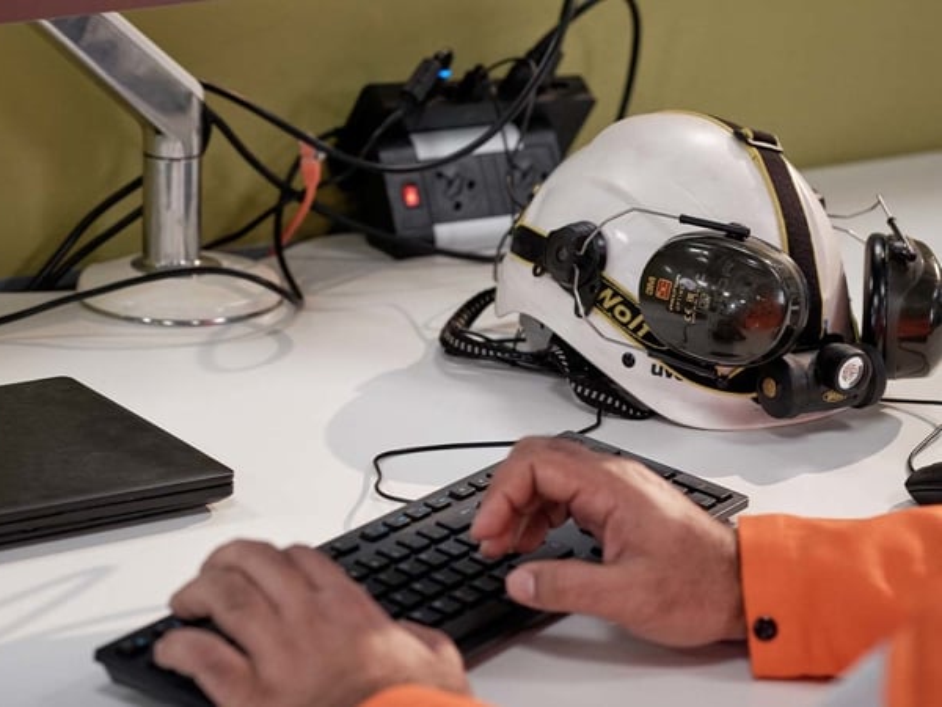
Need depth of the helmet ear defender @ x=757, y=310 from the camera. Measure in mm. 1689
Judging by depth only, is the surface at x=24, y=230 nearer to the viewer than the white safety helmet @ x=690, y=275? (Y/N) N
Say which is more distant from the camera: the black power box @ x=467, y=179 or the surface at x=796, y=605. black power box @ x=467, y=179
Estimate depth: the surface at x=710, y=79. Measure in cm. 238.1
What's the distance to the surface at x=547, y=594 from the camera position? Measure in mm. 1464
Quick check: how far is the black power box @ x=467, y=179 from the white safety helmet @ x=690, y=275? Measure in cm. 45.1
